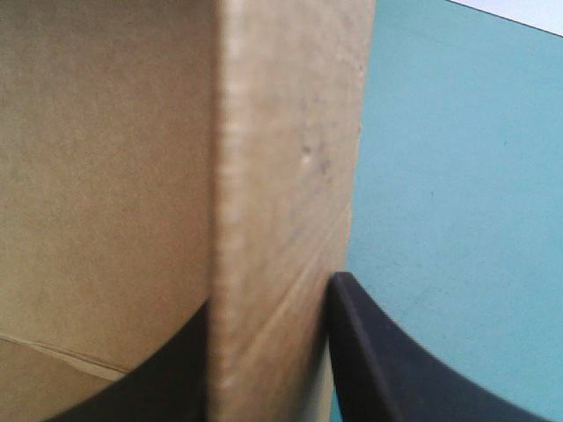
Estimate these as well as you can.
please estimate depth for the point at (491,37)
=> around 45.0 cm
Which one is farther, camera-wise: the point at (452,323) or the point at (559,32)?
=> the point at (559,32)
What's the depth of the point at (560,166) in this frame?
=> around 40.8 cm
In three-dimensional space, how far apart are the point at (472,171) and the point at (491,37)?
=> around 14.9 cm
